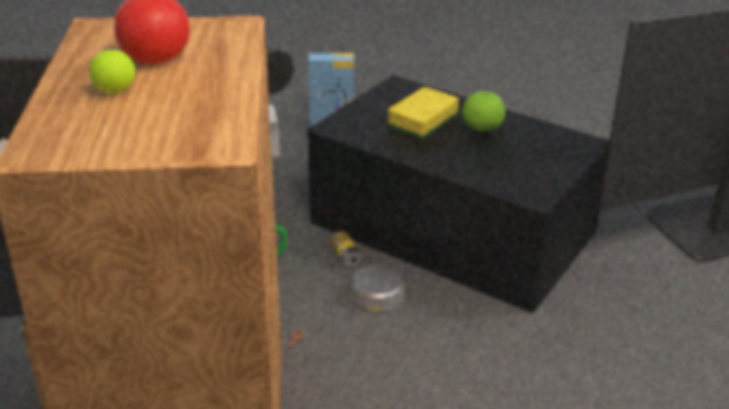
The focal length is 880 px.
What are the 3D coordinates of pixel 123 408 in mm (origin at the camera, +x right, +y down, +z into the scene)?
(-242, 205, 920)

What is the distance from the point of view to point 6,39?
89.21 inches

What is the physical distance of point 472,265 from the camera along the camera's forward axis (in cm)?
141.9

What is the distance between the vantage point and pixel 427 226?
143.6 centimetres

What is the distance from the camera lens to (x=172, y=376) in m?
0.903

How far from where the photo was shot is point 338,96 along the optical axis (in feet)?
5.939

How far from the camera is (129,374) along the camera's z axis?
89.6 cm

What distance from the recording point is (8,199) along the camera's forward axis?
2.540ft

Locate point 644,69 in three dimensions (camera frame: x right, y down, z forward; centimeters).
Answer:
(43.4, -21.0, 132.4)

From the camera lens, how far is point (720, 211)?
1.532 metres

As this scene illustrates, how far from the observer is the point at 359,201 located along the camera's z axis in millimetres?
1500
